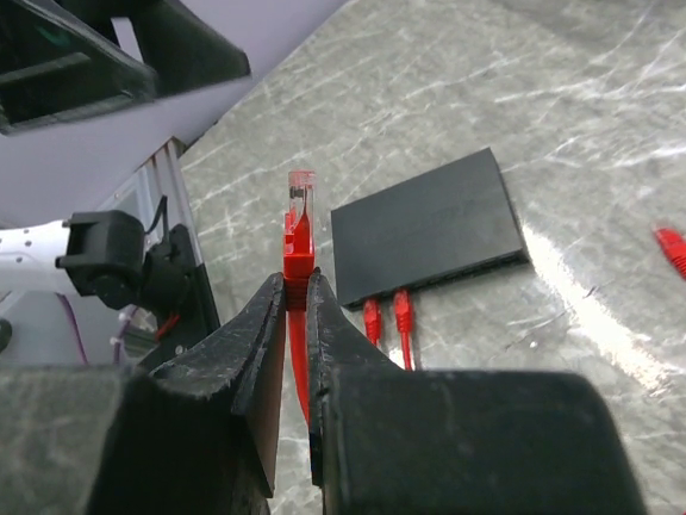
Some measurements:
Suppose the camera were aimed squarely at the switch. Which way, right or left, should it pan to center the red plug?
=> left
Tallying items from right to left across the image, does the red plug get tallied before the switch?
=> no
If you ran a tape measure from the lens to each object, which of the switch or the red plug would give the larger reading?
=> the switch
